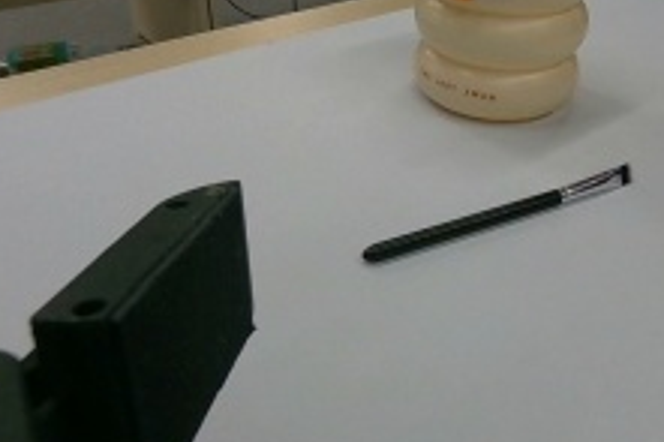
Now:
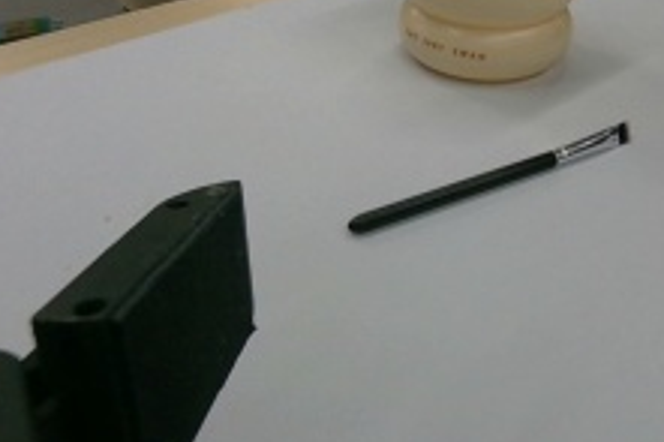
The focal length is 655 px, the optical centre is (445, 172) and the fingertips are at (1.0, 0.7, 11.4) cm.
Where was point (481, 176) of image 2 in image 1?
[489, 211]
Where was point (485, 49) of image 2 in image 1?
[495, 91]
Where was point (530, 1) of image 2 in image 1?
[539, 47]
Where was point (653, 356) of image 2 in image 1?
[652, 381]
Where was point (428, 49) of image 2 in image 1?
[440, 89]
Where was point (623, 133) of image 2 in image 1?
[625, 175]
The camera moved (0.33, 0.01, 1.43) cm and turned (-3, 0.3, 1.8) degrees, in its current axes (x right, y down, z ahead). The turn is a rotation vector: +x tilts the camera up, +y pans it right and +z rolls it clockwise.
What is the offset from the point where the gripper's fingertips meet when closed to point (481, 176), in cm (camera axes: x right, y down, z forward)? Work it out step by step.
In image 1: (489, 211)
Lens distortion: small
Corrected for the turn = (489, 211) rotated by (3, -0.3, -1.8) degrees = (486, 175)
Shift in x = 486 - 481 = 5 px, too small to triangulate
Depth ~ 29.3 cm
Right of the camera = (x - centre x) * depth / focal length = (481 - 445) * 29.3 / 655 = 1.6 cm
Down from the camera = (y - centre y) * depth / focal length = (176 - 172) * 29.3 / 655 = 0.2 cm
Offset = (right, down, depth) - fingertips = (1.6, 0.2, 29.3) - (1.0, 0.7, 11.4) = (0.6, -0.5, 17.9) cm
Would the fingertips close on that exact spot? no
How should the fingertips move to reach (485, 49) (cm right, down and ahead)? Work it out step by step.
In image 1: (495, 91)
Lens distortion: small
Corrected for the turn = (495, 91) rotated by (3, -0.3, -1.8) degrees = (489, 54)
Shift in y = 54 - 49 = 5 px, too small to triangulate
Depth ~ 35.2 cm
Right of the camera = (x - centre x) * depth / focal length = (485 - 445) * 35.2 / 655 = 2.1 cm
Down from the camera = (y - centre y) * depth / focal length = (49 - 172) * 35.2 / 655 = -6.6 cm
Offset = (right, down, depth) - fingertips = (2.1, -6.6, 35.2) - (1.0, 0.7, 11.4) = (1.1, -7.3, 23.8) cm
Would the fingertips close on that exact spot? no
